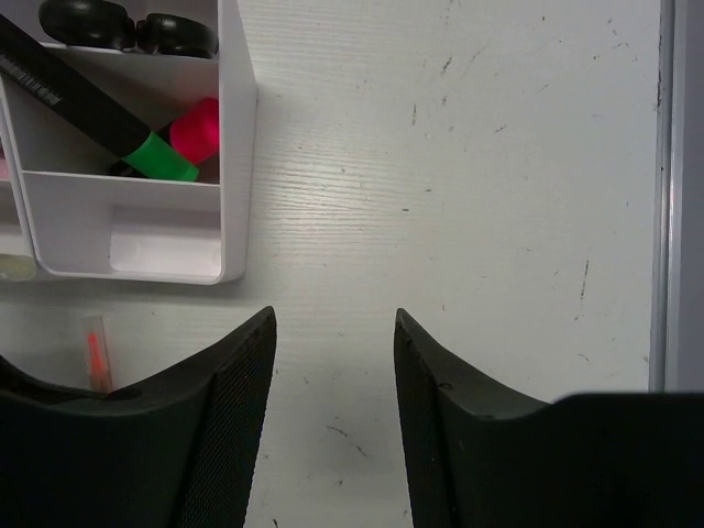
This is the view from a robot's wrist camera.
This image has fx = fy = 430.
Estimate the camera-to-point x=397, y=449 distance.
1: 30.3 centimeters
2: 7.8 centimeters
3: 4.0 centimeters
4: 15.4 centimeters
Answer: 1
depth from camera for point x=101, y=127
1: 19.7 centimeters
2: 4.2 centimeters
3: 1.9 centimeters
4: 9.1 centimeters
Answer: 1
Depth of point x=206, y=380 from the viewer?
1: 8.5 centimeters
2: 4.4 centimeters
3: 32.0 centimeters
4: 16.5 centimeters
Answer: 1
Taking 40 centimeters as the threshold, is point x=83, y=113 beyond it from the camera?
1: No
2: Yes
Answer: 1
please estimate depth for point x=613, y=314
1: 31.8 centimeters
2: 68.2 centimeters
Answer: 1
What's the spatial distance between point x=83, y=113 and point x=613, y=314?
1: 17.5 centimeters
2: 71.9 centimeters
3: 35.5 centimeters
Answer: 3
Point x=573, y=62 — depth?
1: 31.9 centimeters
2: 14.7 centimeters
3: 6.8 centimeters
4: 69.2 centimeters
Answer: 1
